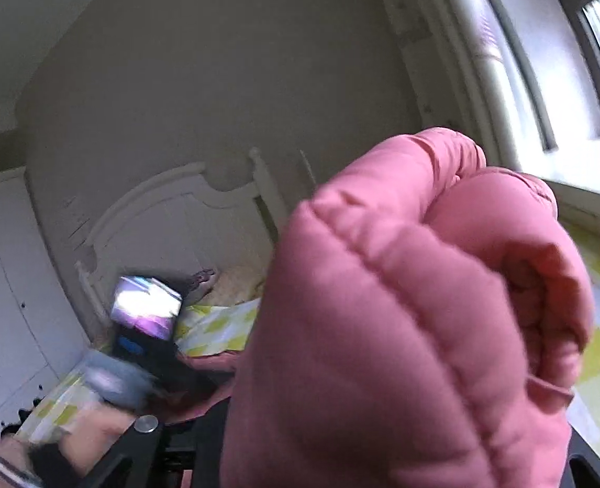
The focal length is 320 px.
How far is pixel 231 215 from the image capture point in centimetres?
168.4

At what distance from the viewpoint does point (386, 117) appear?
4.422ft

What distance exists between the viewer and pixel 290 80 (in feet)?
4.623

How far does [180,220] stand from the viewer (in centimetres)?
176.3

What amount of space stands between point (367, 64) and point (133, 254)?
170.4 centimetres

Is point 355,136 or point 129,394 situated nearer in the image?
point 129,394

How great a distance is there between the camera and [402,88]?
1.288 m

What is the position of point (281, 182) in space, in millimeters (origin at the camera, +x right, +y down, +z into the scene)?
(-94, -297, 1562)

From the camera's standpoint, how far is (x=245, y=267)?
5.670 feet

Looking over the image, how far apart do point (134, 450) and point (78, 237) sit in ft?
7.814

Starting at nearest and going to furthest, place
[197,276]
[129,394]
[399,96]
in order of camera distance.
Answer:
[129,394], [399,96], [197,276]

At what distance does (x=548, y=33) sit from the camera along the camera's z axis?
1.922ft

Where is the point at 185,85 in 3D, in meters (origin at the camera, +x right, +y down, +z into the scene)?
(-0.634, -0.838, 1.506)

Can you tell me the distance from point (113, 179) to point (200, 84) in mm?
796

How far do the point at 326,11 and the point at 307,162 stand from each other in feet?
2.508

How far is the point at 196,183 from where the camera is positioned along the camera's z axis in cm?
169.0

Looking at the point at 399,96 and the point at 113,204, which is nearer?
the point at 399,96

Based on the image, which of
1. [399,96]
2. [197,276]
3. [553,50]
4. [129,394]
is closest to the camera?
[129,394]

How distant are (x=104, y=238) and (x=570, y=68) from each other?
2495mm

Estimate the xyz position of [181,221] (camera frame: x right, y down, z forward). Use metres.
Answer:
(-0.674, -0.130, 1.763)

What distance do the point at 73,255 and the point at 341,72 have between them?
2.096 meters

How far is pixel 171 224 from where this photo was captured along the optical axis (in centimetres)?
178.1

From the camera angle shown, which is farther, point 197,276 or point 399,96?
point 197,276
